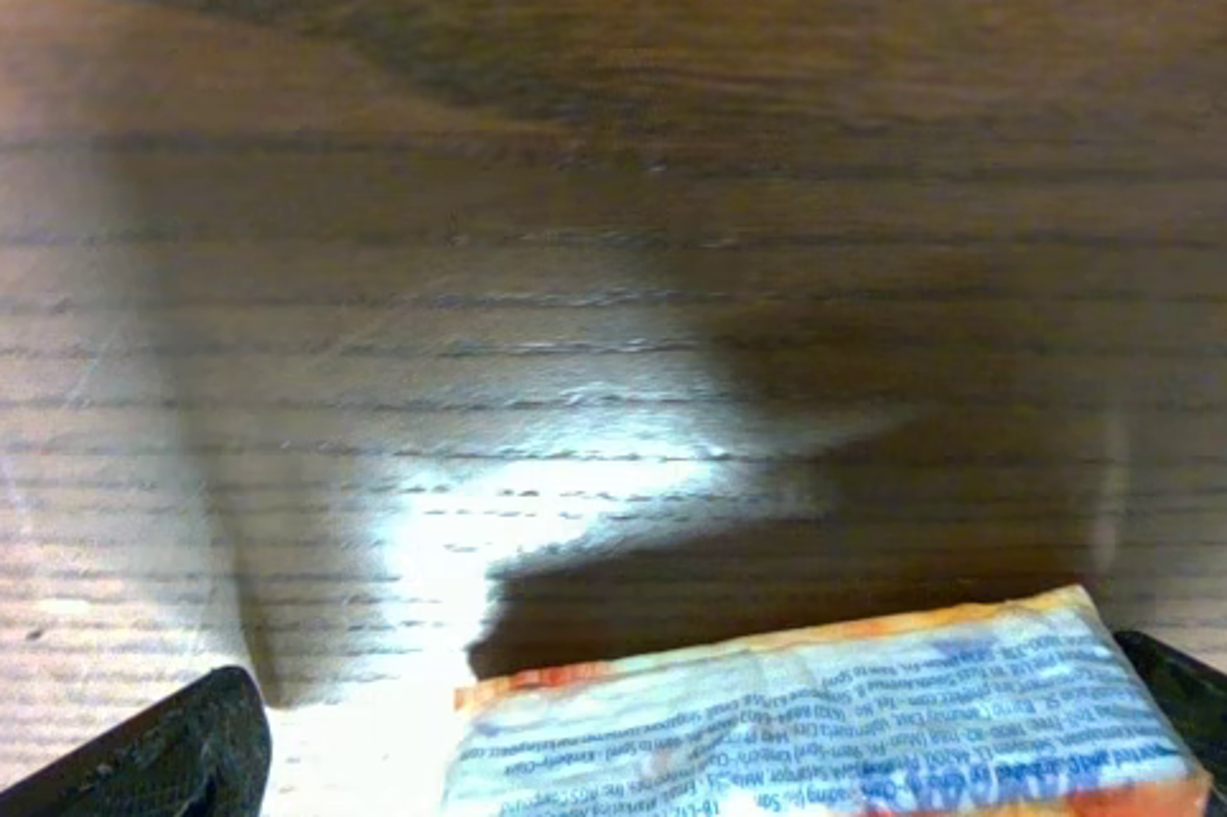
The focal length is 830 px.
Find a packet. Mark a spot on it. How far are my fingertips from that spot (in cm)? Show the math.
Where the fingertips would meet: at (657, 725), depth ≈ 9.5 cm
Packet: at (940, 744), depth ≈ 7.7 cm
Forward = object depth - fingertip depth = 7.7 - 9.5 = -1.8 cm
Right of the fingertips ≈ 2.7 cm
Down from the fingertips ≈ -0.4 cm
Total distance = sqrt(forward^2 + right^2 + down^2) = sqrt((-1.8)^2 + 2.7^2 + (-0.4)^2) = 3.3 cm
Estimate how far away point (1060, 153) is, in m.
0.07
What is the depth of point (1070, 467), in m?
0.09
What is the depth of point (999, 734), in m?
0.08
